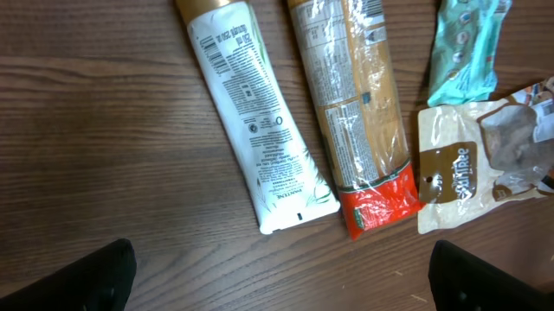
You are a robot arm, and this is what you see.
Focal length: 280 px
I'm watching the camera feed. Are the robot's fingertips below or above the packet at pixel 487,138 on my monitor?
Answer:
below
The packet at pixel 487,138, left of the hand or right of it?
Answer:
right
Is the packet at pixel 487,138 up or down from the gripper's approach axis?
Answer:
down
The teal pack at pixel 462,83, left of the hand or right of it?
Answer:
right
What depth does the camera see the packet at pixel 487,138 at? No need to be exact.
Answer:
~12 inches
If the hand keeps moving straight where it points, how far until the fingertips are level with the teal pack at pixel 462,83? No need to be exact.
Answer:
~9 inches
